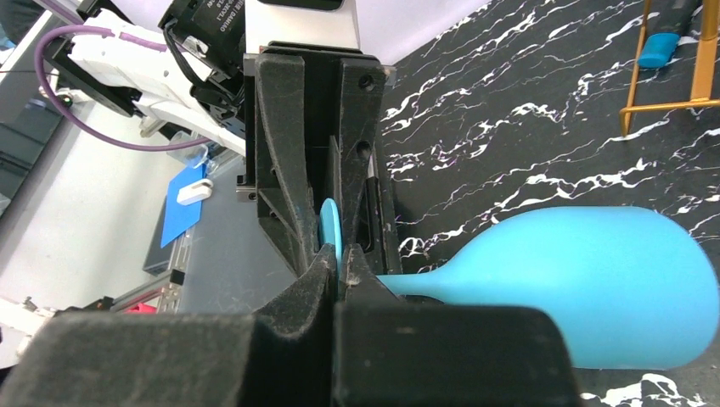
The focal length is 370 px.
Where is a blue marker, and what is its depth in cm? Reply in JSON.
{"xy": [663, 41], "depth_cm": 37.8}
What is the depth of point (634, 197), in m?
0.345
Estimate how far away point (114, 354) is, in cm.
3.1
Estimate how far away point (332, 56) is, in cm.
18.0
